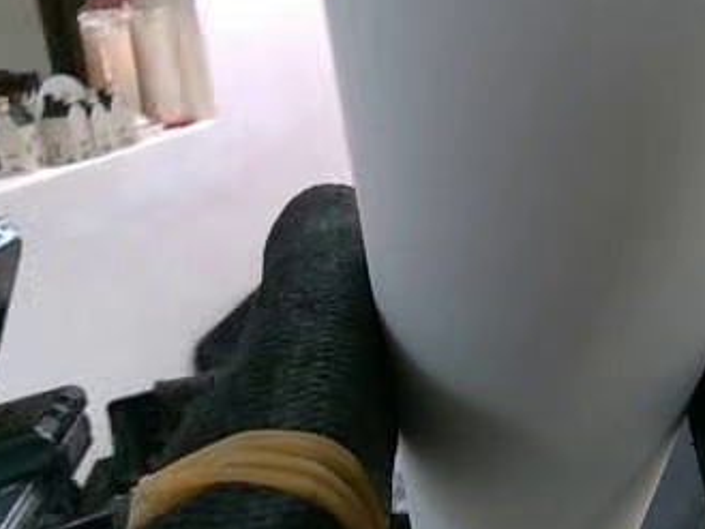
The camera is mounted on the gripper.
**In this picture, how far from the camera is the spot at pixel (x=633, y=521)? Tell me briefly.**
9.2 cm, roughly.

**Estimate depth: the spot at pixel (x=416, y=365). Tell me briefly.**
Estimated at 7.2 cm.

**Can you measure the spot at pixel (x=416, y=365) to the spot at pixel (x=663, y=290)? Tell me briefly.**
2.2 cm or so.

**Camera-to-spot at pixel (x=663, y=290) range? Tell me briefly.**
Its depth is about 6.0 cm.

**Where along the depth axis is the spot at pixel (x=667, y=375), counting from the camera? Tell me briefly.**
The depth is 6.9 cm.

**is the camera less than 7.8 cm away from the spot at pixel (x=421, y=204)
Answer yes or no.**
Yes

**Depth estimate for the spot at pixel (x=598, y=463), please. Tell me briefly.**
Roughly 7.7 cm.

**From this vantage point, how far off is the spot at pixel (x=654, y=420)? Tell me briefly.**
That's 7.5 cm.

